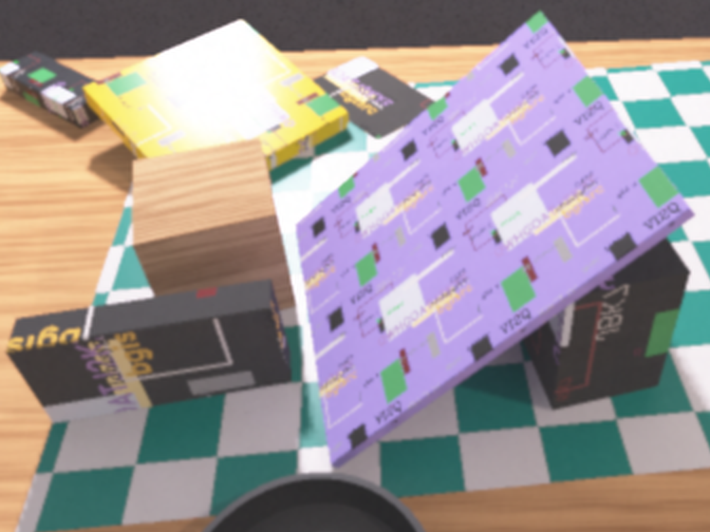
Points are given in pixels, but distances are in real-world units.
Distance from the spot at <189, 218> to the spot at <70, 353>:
7.0 cm
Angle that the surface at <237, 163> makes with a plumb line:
90°
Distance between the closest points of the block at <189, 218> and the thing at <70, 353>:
2.1 cm
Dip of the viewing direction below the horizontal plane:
45°
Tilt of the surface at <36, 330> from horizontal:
0°
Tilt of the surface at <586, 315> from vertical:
0°
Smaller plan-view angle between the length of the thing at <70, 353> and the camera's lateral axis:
6°
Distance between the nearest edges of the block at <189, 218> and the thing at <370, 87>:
8.9 cm
